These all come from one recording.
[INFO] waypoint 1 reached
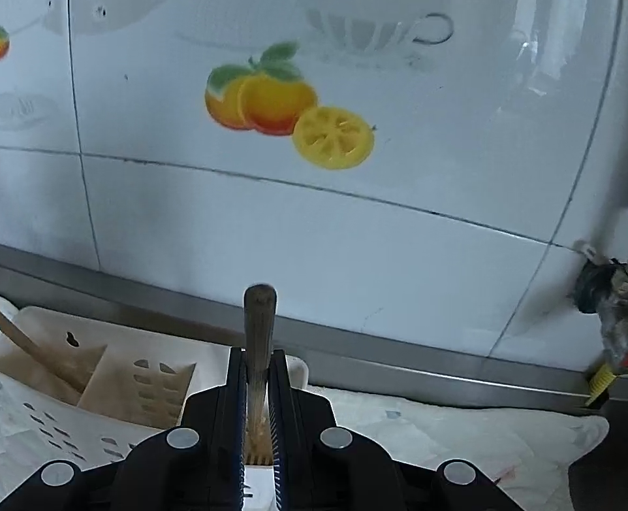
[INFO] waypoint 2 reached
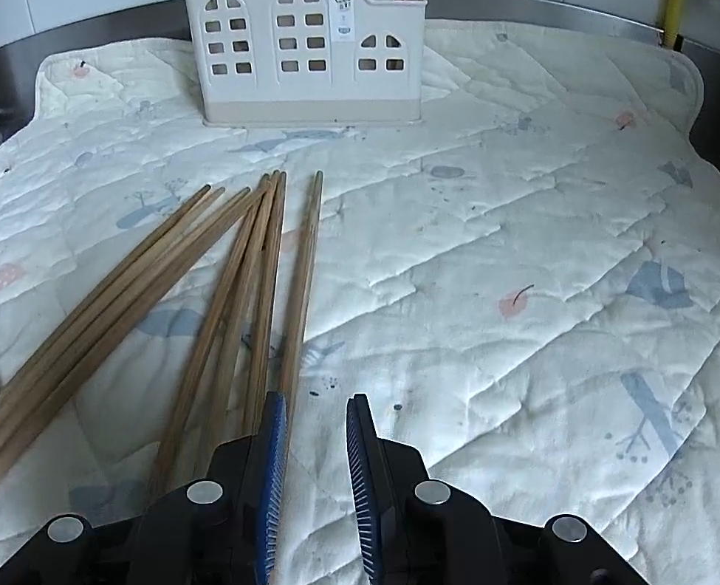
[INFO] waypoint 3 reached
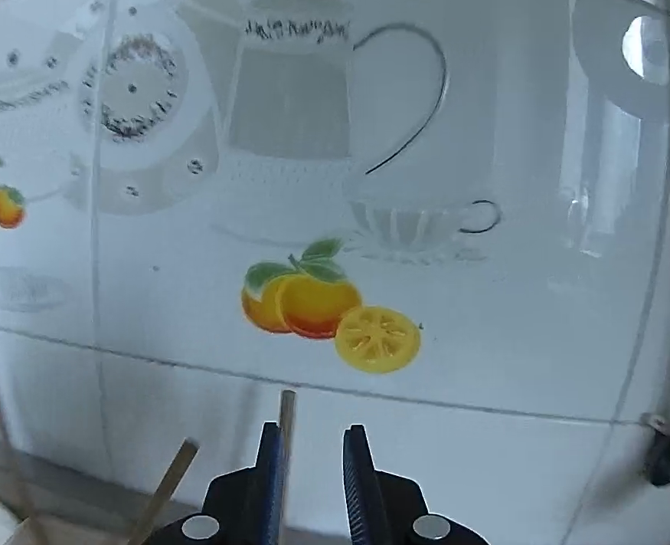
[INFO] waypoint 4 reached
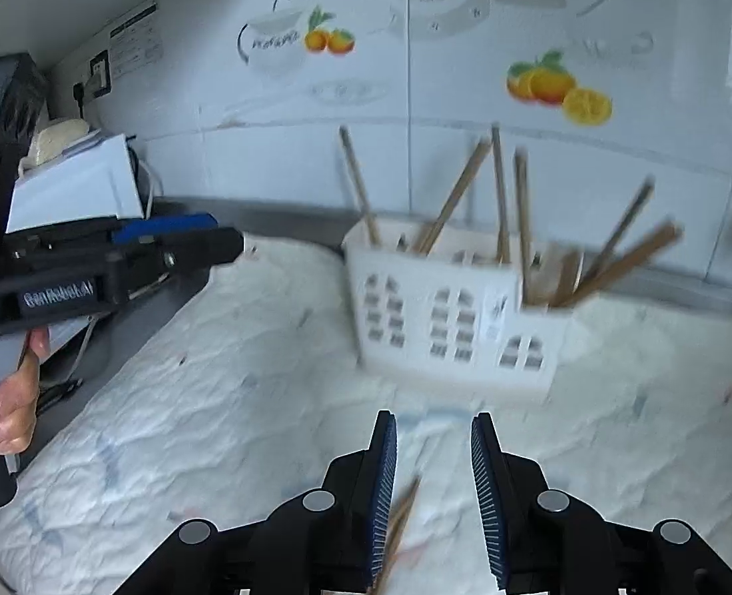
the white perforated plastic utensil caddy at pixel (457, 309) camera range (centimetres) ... 31.9
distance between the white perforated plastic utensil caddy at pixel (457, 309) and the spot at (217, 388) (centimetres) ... 26.1
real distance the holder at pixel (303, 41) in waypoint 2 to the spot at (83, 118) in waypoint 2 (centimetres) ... 29.0
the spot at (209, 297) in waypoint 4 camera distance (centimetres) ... 55.9
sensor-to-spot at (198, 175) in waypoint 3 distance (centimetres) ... 24.6
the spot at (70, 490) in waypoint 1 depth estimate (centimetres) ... 5.5
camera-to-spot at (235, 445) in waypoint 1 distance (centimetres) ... 7.6
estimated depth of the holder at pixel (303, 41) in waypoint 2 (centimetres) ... 31.3
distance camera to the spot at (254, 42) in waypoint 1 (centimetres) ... 19.4
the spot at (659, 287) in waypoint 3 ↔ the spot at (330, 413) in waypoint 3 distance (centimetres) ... 20.8
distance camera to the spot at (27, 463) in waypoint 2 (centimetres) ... 13.8
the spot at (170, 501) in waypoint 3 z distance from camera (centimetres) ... 28.9
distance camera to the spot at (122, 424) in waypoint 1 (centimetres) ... 17.5
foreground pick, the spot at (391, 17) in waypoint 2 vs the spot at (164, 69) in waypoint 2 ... spot at (391, 17) in waypoint 2
